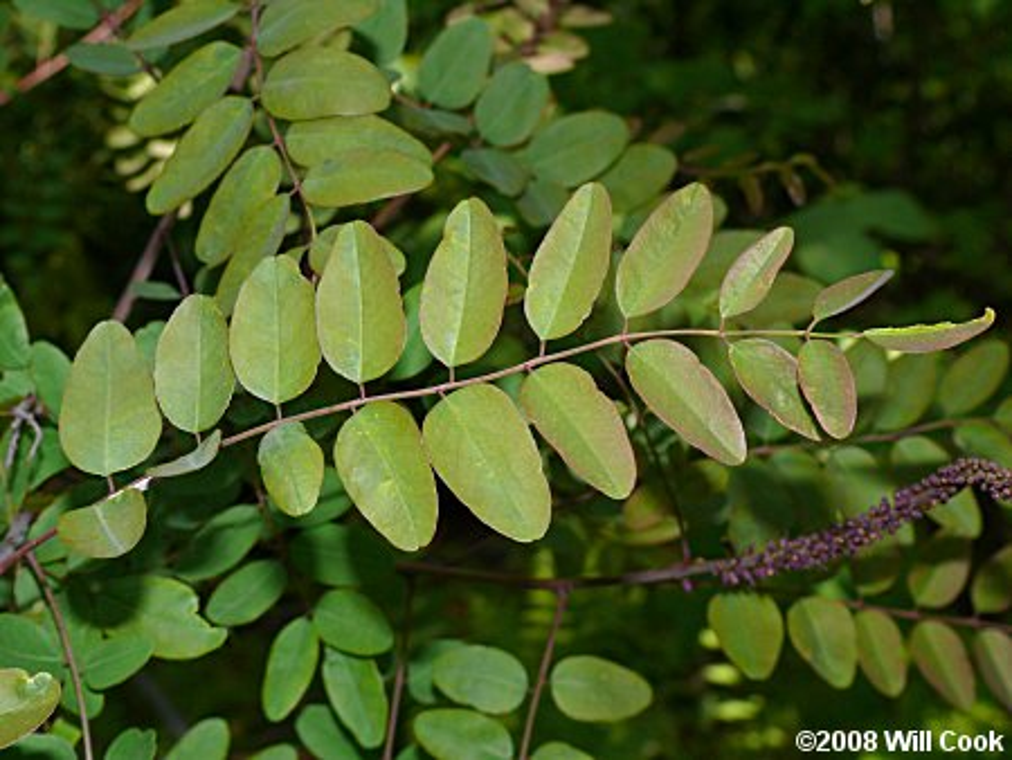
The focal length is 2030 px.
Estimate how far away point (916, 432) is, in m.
0.521
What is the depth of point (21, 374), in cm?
47.0
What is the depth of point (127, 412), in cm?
40.4
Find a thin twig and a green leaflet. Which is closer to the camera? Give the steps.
Thin twig: pixel (145, 266), depth ≈ 52.9 cm
Green leaflet: pixel (464, 286), depth ≈ 39.9 cm
Compare the depths: 39.9 < 52.9
Closer to the camera: green leaflet
